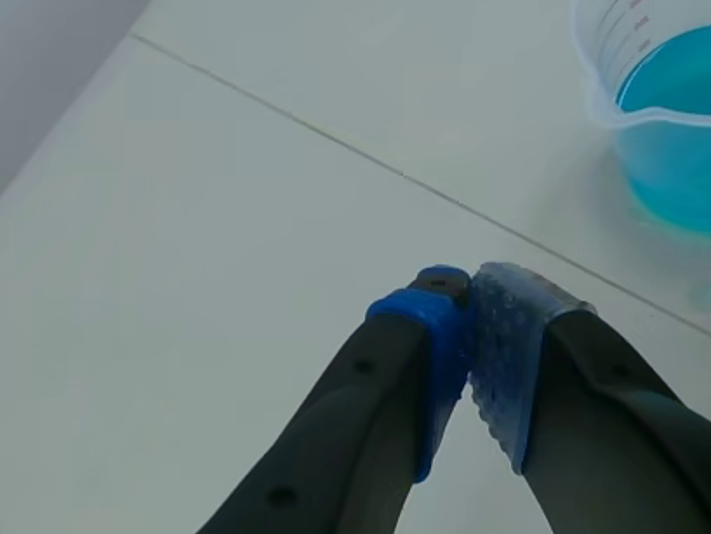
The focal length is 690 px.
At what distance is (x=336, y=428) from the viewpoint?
79 mm

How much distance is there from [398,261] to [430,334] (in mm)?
195

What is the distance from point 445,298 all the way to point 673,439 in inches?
1.86

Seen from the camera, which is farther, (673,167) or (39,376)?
(39,376)

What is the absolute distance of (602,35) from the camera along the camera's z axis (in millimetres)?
228

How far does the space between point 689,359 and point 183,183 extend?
0.27m

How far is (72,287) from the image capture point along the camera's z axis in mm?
385

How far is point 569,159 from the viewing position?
0.923 feet

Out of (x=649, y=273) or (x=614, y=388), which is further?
(x=649, y=273)

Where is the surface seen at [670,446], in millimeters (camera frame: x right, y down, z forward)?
(34, 20, 72)

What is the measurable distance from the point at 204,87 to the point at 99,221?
3.79 inches

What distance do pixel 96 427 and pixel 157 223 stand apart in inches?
4.28

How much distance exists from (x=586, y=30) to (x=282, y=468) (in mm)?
191

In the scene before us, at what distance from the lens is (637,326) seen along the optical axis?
0.798 feet

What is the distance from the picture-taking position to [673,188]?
0.22m

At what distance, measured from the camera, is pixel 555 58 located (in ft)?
1.00

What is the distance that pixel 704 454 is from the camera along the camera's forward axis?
7.0cm

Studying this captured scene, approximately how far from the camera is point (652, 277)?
247 millimetres

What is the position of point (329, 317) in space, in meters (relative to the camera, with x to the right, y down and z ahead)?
(-0.011, 0.022, 0.305)

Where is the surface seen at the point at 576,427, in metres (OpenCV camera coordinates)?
(0.030, 0.022, 0.090)

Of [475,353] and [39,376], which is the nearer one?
[475,353]

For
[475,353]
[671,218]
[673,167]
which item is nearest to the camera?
[475,353]

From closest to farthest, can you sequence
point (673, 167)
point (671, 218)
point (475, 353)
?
1. point (475, 353)
2. point (673, 167)
3. point (671, 218)
